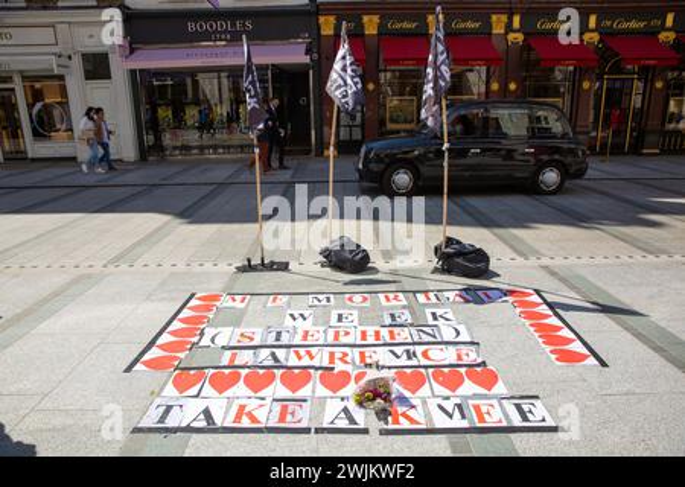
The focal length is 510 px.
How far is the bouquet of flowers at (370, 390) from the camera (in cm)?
395.1
